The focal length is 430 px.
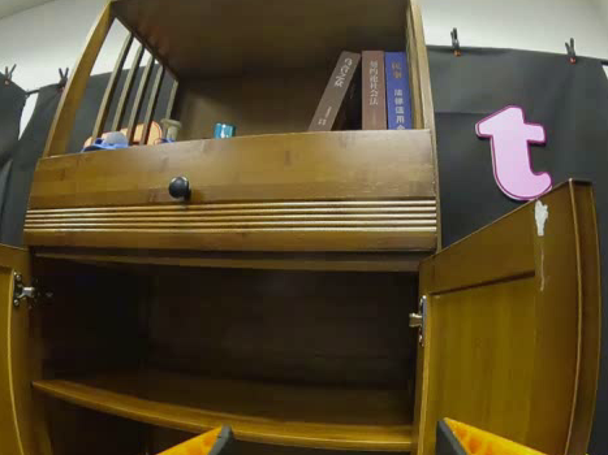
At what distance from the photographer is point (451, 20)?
5.840 feet

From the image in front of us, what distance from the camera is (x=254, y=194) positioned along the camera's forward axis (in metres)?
0.464

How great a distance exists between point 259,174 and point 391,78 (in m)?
0.412

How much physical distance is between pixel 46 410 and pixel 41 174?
0.444 m

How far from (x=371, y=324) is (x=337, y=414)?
0.957 feet

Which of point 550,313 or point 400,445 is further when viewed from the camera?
point 400,445

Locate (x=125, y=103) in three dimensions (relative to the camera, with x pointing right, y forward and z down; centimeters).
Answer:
(-38.4, 79.8, -30.0)

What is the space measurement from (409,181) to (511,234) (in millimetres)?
246

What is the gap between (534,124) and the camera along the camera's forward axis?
100.2 centimetres

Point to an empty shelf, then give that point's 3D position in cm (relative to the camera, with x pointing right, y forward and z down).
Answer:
[234, 406], at (-10.9, 57.9, 31.0)

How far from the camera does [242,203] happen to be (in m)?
0.465

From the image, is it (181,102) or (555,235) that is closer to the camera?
(555,235)

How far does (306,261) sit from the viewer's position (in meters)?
0.440

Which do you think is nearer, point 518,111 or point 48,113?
point 518,111

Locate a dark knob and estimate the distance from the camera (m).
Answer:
[177,186], 0.470 m

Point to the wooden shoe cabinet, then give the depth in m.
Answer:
(234, 206), 0.464 m

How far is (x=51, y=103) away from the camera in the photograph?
127.1cm

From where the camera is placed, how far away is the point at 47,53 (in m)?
1.965

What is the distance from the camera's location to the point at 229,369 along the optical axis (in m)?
0.839

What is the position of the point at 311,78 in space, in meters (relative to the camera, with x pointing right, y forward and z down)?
(0.015, 0.950, -0.409)
